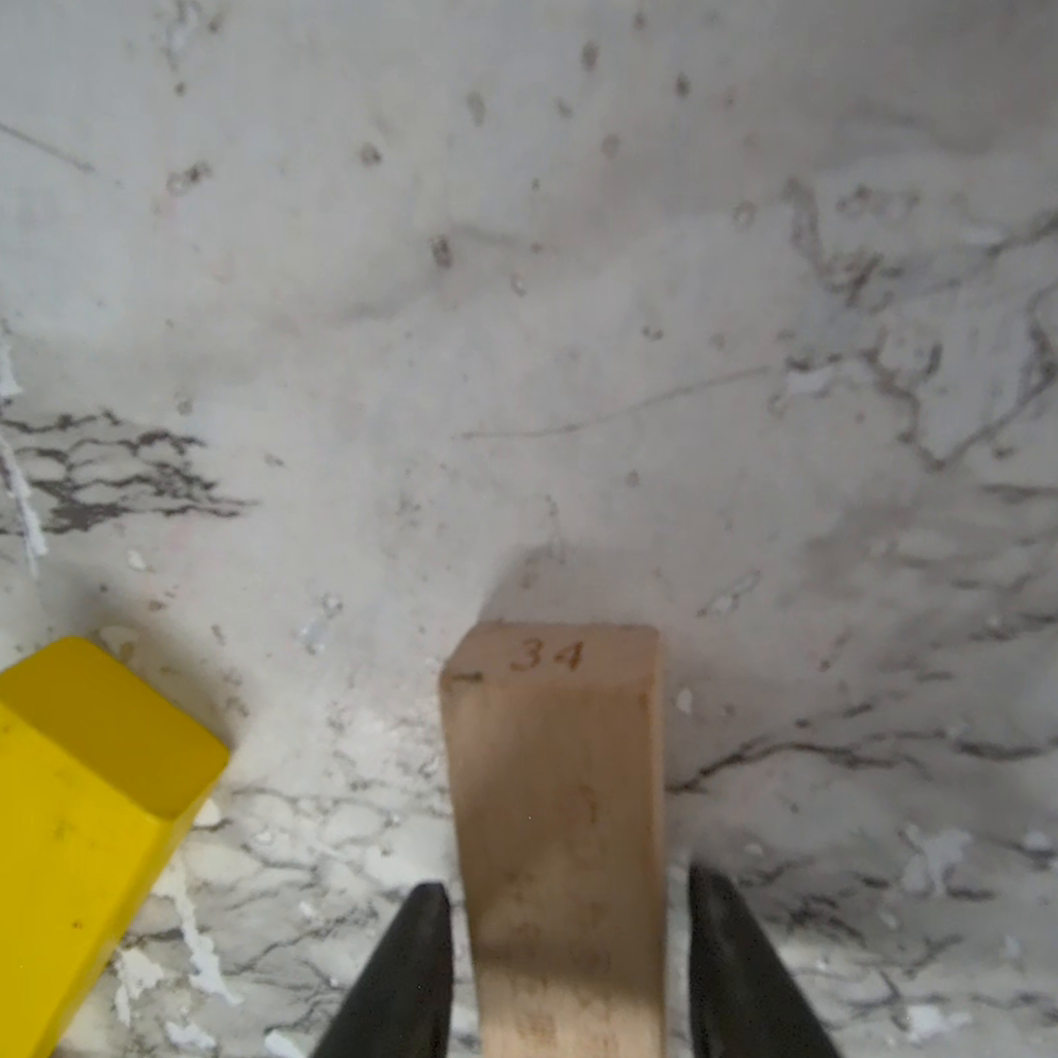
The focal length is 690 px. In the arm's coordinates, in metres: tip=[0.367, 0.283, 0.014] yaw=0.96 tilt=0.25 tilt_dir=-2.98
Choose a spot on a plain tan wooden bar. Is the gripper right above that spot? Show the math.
Plain tan wooden bar: pixel (558, 775)
Going straight down, the gripper lands at: (555, 927)
Offset right in the picture ≈ 0.002 m
Offset up in the picture ≈ 0.031 m
Picture right, in the arm's axes = (cos(yaw), sin(yaw)) = (cos(0.96), sin(0.96)) = (0.574, 0.819)
Picture up, in the arm's axes = (-sin(yaw), cos(yaw)) = (-0.819, 0.574)
Move = offset right × picture right + offset up × picture up = 0.002 × (0.574, 0.819) + 0.031 × (-0.819, 0.574) = (-0.024, 0.019) m
Target = tip + move = (0.367, 0.283) + (-0.024, 0.019) = (0.343, 0.302) m
Distance to move = √((-0.024)² + 0.019²) = 0.031 m
Lined up (within 0.02 m)? 0.031 ≥ 0.02, so no
